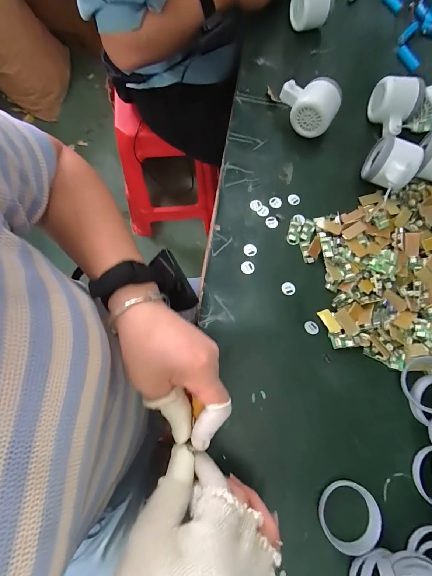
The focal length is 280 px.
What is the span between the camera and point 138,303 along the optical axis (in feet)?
0.796

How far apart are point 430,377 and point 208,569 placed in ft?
0.979

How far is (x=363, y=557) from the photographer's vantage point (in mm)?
267

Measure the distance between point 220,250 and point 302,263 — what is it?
0.363 feet

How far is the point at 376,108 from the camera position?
450 millimetres

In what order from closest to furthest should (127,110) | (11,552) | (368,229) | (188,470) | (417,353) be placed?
(11,552) → (188,470) → (417,353) → (368,229) → (127,110)

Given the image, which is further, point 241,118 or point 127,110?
point 127,110

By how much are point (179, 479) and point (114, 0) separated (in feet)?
2.030

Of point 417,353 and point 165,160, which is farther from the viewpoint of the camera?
point 165,160

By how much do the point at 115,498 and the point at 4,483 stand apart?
0.897 ft

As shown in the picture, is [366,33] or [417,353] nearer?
[417,353]

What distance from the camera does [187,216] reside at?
1.084 metres

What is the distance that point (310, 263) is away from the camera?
0.373 m

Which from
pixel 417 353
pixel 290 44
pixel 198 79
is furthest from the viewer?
pixel 198 79

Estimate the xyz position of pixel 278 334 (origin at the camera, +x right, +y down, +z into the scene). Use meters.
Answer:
(0.077, 0.057, 0.347)

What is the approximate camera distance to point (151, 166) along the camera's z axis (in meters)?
1.113

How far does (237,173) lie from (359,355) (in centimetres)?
29.4

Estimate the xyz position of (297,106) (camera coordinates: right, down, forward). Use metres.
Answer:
(0.121, -0.270, 0.418)

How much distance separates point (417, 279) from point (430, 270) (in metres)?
0.018

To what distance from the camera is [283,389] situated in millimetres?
339

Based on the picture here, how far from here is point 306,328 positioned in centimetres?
34.2

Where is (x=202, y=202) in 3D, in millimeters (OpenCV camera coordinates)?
(-52, -321, 1056)

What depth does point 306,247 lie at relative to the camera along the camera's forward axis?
14.85 inches
